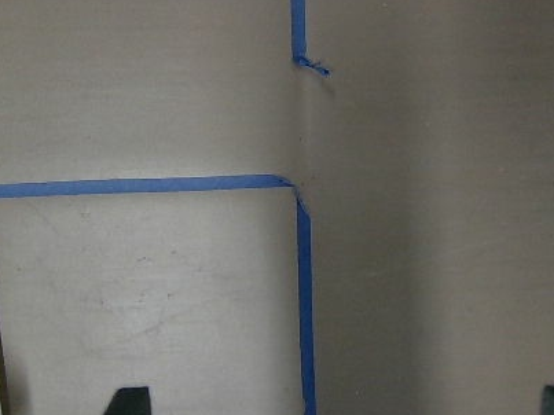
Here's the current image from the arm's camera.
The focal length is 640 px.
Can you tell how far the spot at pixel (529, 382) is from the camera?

About 50.1 centimetres from the camera.

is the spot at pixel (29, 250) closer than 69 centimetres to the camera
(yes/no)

yes

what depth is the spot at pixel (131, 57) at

Estimated at 44.9 centimetres.

